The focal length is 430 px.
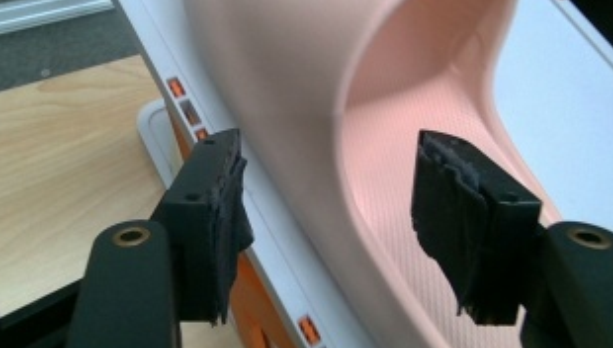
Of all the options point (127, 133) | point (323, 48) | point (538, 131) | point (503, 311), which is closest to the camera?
point (503, 311)

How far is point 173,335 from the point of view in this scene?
2.11 inches

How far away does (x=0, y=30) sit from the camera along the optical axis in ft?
3.39

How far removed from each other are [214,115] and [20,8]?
1213mm

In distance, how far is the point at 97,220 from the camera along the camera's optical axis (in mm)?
311

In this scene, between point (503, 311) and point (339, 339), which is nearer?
point (503, 311)

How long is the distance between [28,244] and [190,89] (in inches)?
8.12

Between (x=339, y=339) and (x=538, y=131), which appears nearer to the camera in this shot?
(x=339, y=339)

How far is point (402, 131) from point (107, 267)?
0.15m

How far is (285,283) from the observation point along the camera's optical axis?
0.16 meters

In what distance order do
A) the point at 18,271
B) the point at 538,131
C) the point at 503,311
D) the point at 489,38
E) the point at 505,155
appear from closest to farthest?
the point at 503,311 → the point at 489,38 → the point at 505,155 → the point at 538,131 → the point at 18,271

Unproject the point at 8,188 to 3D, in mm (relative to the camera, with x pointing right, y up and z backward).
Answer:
(-218, -11, -303)

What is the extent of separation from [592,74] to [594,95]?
0.048ft

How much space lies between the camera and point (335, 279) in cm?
16.3

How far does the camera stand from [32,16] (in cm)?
106.8

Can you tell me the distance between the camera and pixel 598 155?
222 millimetres

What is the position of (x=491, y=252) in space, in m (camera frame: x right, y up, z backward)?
(0.034, -0.014, -0.082)

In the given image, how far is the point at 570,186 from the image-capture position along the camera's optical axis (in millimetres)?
210

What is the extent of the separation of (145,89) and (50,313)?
0.32 m

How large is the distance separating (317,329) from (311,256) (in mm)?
26

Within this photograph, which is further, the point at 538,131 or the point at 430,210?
the point at 538,131

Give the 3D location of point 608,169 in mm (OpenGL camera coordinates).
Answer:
(151, 3, -220)

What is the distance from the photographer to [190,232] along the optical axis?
7.7 cm
